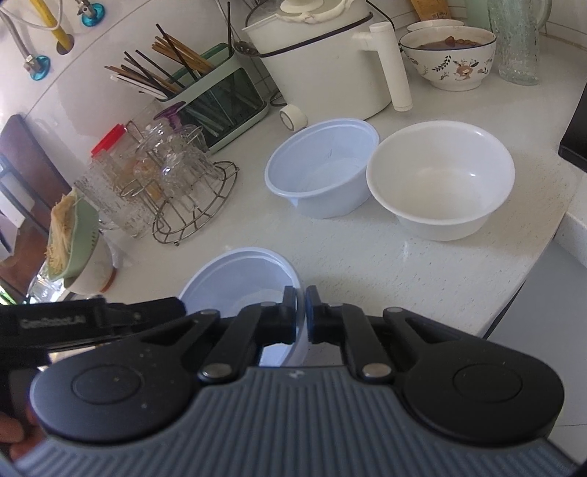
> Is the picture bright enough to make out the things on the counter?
Yes, the scene is well lit and the things on the counter are easy to make out.
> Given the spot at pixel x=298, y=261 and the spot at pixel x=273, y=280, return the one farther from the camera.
spot at pixel x=298, y=261
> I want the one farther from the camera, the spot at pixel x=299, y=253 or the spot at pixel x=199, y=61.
spot at pixel x=199, y=61
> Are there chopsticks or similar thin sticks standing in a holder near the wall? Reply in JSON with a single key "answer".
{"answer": "yes"}
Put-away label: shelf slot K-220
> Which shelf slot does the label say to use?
The label says to use shelf slot K-220.
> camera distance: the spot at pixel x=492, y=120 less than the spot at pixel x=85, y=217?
Yes.
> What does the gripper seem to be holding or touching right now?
The gripper's fingertips appear to be at the rim of the nearest pale bowl.
